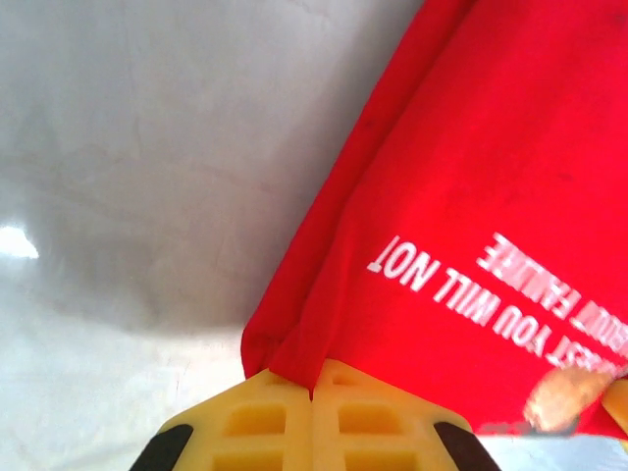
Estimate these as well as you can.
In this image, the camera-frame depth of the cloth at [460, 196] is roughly 9.1 cm.
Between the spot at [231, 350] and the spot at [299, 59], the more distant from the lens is the spot at [231, 350].
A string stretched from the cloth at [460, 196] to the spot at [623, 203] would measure 5.9 cm.
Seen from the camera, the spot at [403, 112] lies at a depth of 8.2 cm.
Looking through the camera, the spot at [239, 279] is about 9.5 cm away.
